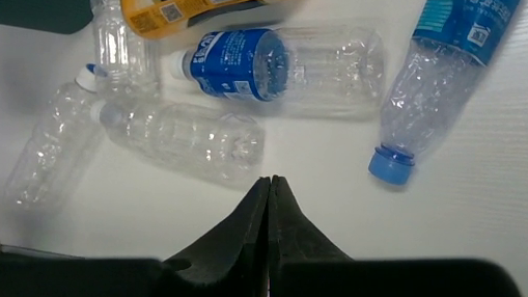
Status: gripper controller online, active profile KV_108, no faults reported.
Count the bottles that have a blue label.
Two bottles
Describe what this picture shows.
Several clear plastic bottles, some with blue labels, lie on a white surface with an orange-labelled item at the top edge and a dark gripper at the bottom.
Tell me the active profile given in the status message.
The active profile is KV_108.
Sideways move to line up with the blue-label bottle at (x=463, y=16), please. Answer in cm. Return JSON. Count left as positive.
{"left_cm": -12.6}
